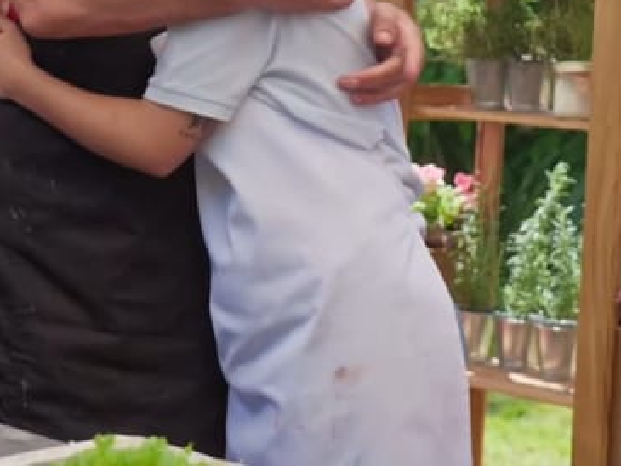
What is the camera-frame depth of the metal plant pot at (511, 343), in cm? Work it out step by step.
Edge pixels: (513, 315), (513, 371)
Physical size across the line of sight ≈ 11.0 cm
Size in the image = 371 − 315 = 56 px
Focal length ≈ 2210 px
Distance = focal length × physical size ÷ size in the image = 2210 × 11.0 ÷ 56 = 434.1 cm
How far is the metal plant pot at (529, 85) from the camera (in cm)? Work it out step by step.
Edge pixels: (526, 58), (526, 112)
Physical size across the line of sight ≈ 10.9 cm
Size in the image = 112 − 58 = 54 px
Distance = focal length × physical size ÷ size in the image = 2210 × 10.9 ÷ 54 = 446.1 cm
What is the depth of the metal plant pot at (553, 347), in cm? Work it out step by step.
Edge pixels: (552, 319), (552, 382)
Physical size across the line of sight ≈ 12.3 cm
Size in the image = 382 − 319 = 63 px
Distance = focal length × physical size ÷ size in the image = 2210 × 12.3 ÷ 63 = 431.5 cm
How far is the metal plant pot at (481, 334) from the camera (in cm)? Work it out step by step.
Edge pixels: (478, 311), (478, 365)
Physical size across the line of sight ≈ 10.7 cm
Size in the image = 365 − 311 = 54 px
Distance = focal length × physical size ÷ size in the image = 2210 × 10.7 ÷ 54 = 437.9 cm
